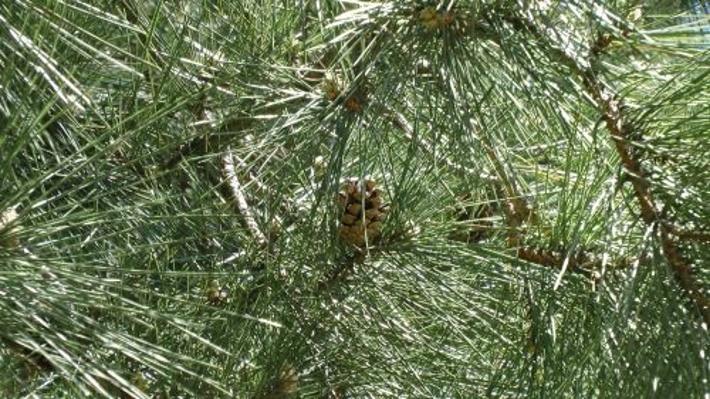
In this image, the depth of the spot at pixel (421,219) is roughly 2.22m.
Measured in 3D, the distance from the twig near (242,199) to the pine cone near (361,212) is 0.20m.
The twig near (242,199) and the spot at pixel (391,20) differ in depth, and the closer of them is the spot at pixel (391,20).
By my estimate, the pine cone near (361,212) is 2.18m from the camera.
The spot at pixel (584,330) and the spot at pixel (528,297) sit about 0.13m from each other.
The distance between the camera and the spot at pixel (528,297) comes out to 2.11m.
